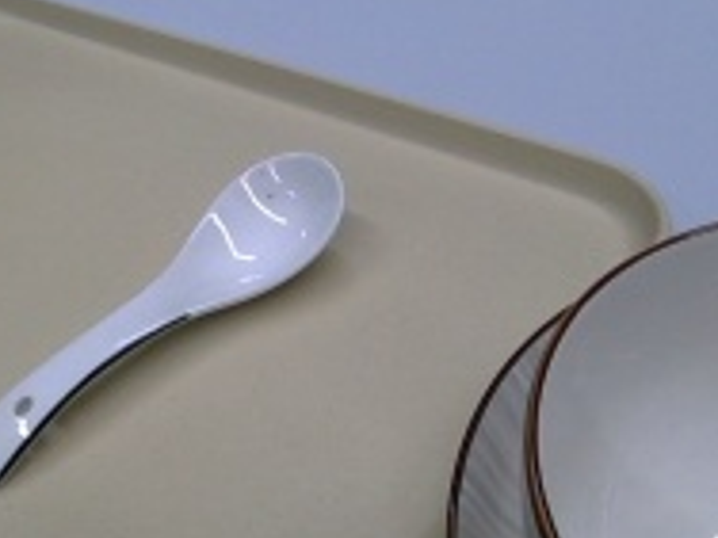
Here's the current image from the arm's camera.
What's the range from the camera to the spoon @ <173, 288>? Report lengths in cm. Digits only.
24.5

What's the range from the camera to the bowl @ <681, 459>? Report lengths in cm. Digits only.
14.5

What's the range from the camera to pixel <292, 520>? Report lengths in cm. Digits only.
19.1

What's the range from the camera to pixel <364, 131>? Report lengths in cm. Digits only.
31.4

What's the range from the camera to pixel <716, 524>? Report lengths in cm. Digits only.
14.5

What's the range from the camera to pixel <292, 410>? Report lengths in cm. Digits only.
21.6

